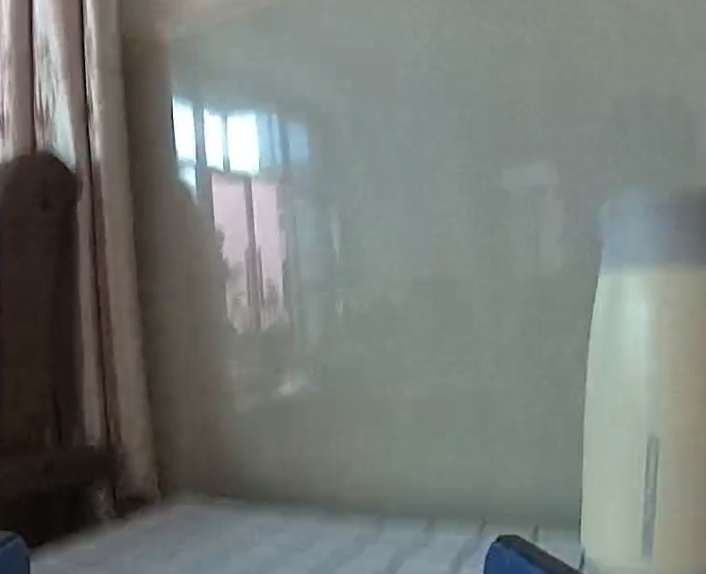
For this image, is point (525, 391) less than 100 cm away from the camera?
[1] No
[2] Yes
[2] Yes
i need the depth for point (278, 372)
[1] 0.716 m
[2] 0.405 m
[1] 0.716 m
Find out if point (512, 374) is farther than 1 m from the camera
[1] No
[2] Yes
[1] No
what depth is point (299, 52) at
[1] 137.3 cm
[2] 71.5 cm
[2] 71.5 cm
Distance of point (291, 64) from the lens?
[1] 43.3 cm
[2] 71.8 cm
[2] 71.8 cm
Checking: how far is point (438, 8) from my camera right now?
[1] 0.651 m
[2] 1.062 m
[1] 0.651 m
